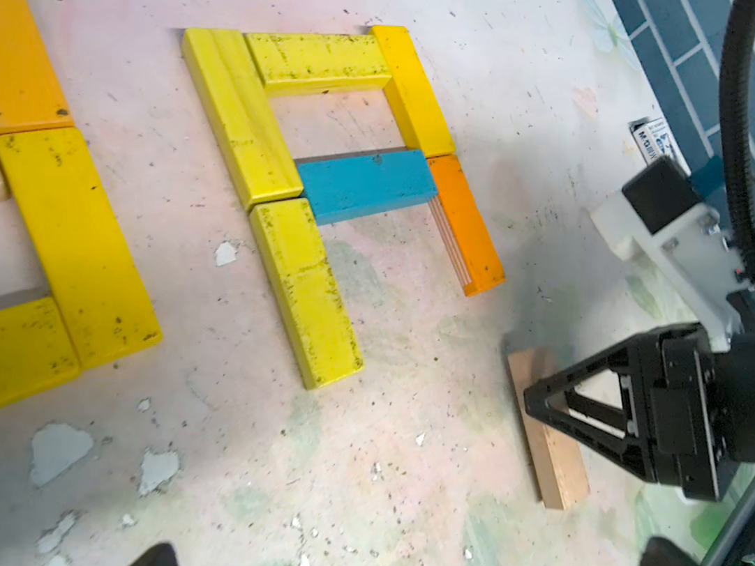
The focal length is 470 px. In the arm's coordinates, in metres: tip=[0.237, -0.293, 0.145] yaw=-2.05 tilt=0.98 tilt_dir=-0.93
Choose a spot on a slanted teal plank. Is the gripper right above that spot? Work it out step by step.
Slanted teal plank: pixel (361, 185)
Spot straight below the gripper: (235, 512)
Gap right in the picture ≈ 0.045 m
Gap up in the picture ≈ 0.157 m
Picture right, in the arm's axes = (cos(yaw), sin(yaw)) = (cos(-2.05), sin(-2.05)) = (-0.461, -0.887)
Picture up, in the arm's axes = (-sin(yaw), cos(yaw)) = (0.887, -0.461)
Move = gap right × picture right + gap up × picture up = 0.045 × (-0.461, -0.887) + 0.157 × (0.887, -0.461) = (0.119, -0.112) m
New position = tip + move = (0.237, -0.293) + (0.119, -0.112) = (0.356, -0.405) m
Distance to move = √(0.119² + (-0.112)²) = 0.163 m
Lined up (within 0.02 m)? 0.163 ≥ 0.02, so no
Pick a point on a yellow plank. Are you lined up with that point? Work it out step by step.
Yellow plank: pixel (45, 159)
Spot straight below the gripper: (235, 512)
Gap right in the picture ≈ -0.094 m
Gap up in the picture ≈ 0.124 m
Picture right, in the arm's axes = (cos(yaw), sin(yaw)) = (cos(-2.05), sin(-2.05)) = (-0.461, -0.887)
Picture up, in the arm's axes = (-sin(yaw), cos(yaw)) = (0.887, -0.461)
Move = gap right × picture right + gap up × picture up = -0.094 × (-0.461, -0.887) + 0.124 × (0.887, -0.461) = (0.153, 0.026) m
New position = tip + move = (0.237, -0.293) + (0.153, 0.026) = (0.390, -0.267) m
Distance to move = √(0.153² + 0.026²) = 0.155 m
Lined up (within 0.02 m)? 0.155 ≥ 0.02, so no
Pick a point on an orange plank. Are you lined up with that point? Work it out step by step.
Orange plank: pixel (477, 263)
Spot straight below the gripper: (235, 512)
Gap right in the picture ≈ 0.129 m
Gap up in the picture ≈ 0.131 m
Picture right, in the arm's axes = (cos(yaw), sin(yaw)) = (cos(-2.05), sin(-2.05)) = (-0.461, -0.887)
Picture up, in the arm's axes = (-sin(yaw), cos(yaw)) = (0.887, -0.461)
Move = gap right × picture right + gap up × picture up = 0.129 × (-0.461, -0.887) + 0.131 × (0.887, -0.461) = (0.057, -0.175) m
New position = tip + move = (0.237, -0.293) + (0.057, -0.175) = (0.294, -0.468) m
Distance to move = √(0.057² + (-0.175)²) = 0.184 m
Lined up (within 0.02 m)? 0.184 ≥ 0.02, so no
